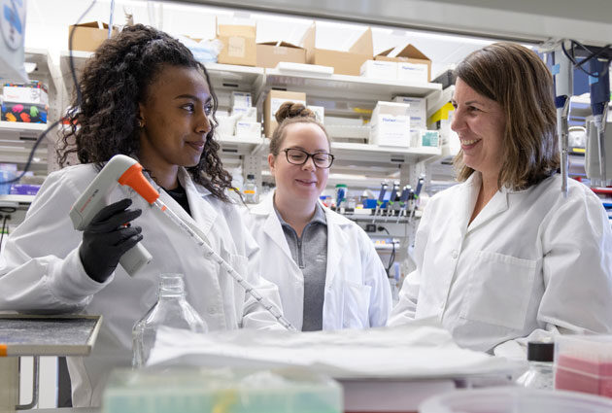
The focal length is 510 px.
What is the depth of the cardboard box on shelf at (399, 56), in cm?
334.4
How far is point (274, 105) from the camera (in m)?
3.086
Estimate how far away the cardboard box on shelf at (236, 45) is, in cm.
307.4
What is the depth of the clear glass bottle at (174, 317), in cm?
86.3
